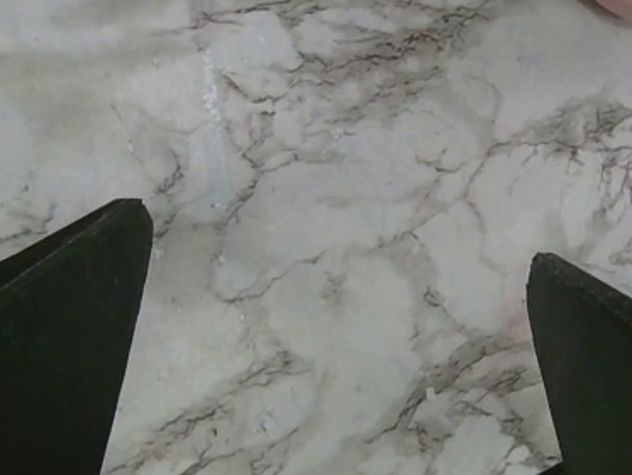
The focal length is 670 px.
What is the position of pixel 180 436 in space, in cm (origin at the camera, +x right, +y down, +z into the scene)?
(-5.7, 8.5, 29.5)

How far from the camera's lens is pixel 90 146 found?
268mm

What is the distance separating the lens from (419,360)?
13.91 inches

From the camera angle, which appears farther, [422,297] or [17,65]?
[422,297]

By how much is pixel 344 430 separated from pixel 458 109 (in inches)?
6.99

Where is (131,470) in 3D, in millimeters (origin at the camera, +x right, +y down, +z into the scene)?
(-76, 96, 285)

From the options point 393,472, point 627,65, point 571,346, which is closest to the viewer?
point 571,346

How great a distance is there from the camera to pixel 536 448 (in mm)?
400

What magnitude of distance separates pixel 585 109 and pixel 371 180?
0.168 meters

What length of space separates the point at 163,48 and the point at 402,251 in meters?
0.154

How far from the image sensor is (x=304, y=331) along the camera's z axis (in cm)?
32.0

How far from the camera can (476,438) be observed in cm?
37.6

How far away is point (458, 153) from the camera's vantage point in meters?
0.358

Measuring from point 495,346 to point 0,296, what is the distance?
319mm

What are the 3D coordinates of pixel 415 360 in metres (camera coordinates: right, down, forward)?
(0.053, 0.064, 0.352)

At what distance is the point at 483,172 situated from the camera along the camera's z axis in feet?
1.206

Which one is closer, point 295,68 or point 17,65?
point 17,65

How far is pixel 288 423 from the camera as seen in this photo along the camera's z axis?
0.319m

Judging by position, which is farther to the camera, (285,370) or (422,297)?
(422,297)

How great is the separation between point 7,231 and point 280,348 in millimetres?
127

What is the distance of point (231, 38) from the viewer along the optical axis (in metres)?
0.293

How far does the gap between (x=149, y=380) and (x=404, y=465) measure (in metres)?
0.145

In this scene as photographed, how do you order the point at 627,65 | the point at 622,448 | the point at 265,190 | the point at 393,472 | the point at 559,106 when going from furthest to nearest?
the point at 627,65 → the point at 559,106 → the point at 393,472 → the point at 265,190 → the point at 622,448
